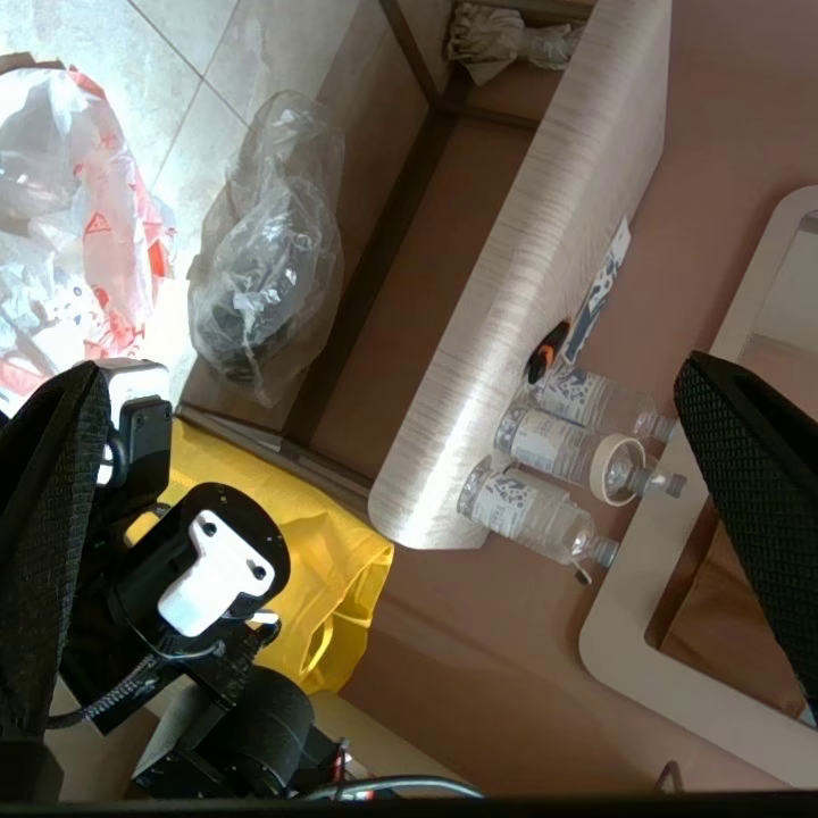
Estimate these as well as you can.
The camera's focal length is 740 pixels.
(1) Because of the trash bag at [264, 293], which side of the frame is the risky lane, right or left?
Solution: Left
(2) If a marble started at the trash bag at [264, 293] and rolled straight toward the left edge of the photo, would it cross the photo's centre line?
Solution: No
